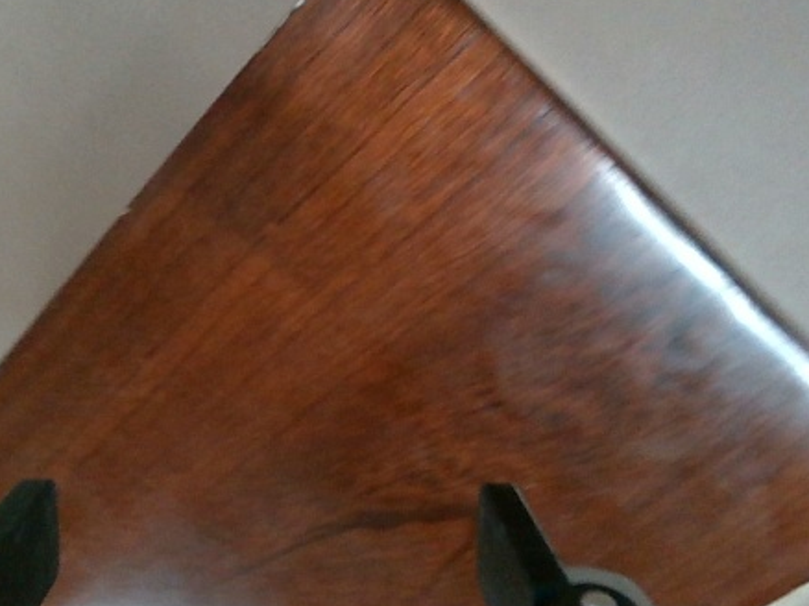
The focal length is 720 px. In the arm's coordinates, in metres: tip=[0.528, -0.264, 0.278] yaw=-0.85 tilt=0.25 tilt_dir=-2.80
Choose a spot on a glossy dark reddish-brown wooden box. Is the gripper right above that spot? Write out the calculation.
Glossy dark reddish-brown wooden box: pixel (390, 292)
Spot straight below the gripper: (302, 366)
Offset right in the picture ≈ 0.029 m
Offset up in the picture ≈ 0.027 m
Picture right, in the arm's axes = (cos(yaw), sin(yaw)) = (cos(-0.85), sin(-0.85)) = (0.660, -0.751)
Picture up, in the arm's axes = (-sin(yaw), cos(yaw)) = (0.751, 0.660)
Move = offset right · picture right + offset up · picture up = 0.029 · (0.660, -0.751) + 0.027 · (0.751, 0.660) = (0.039, -0.004) m
New position = tip + move = (0.528, -0.264) + (0.039, -0.004) = (0.567, -0.268) m
Distance to move = √(0.039² + (-0.004)²) = 0.039 m
Lined up (within 0.02 m)? 0.039 ≥ 0.02, so no
